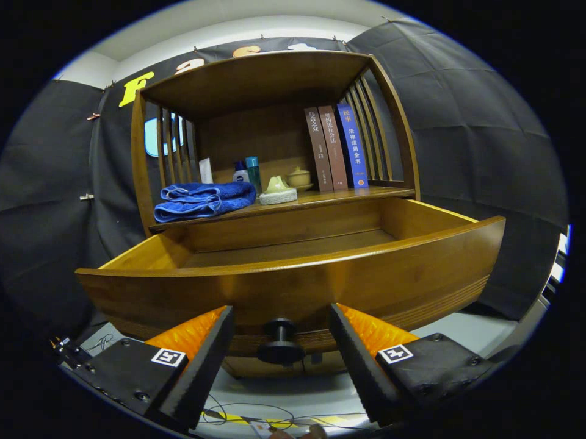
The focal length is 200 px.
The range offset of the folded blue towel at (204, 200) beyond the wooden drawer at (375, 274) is 21 cm.
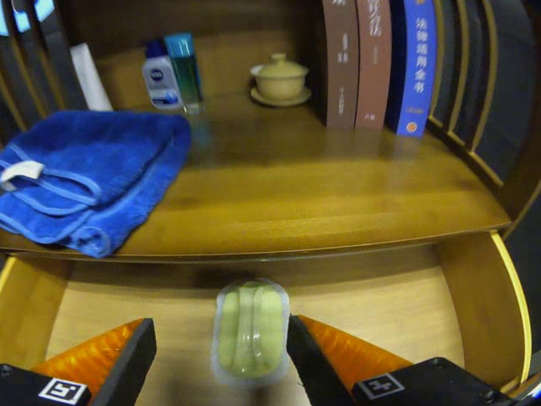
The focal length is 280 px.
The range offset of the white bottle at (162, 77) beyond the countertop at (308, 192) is 12 cm.
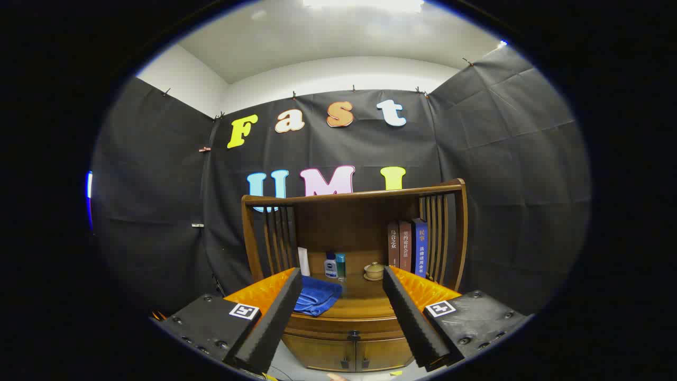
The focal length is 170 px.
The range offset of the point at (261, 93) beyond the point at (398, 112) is 17 cm.
